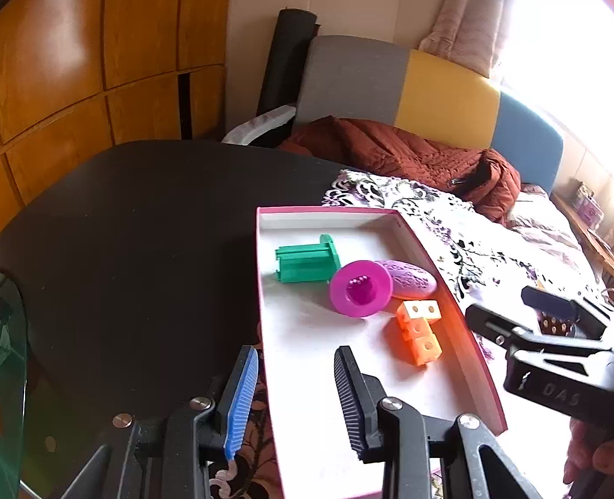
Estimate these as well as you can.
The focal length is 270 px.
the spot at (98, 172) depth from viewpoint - 0.447 m
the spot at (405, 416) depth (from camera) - 0.065 m
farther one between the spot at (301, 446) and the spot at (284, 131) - the spot at (284, 131)
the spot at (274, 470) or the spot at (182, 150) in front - the spot at (274, 470)
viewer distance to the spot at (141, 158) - 0.494 m
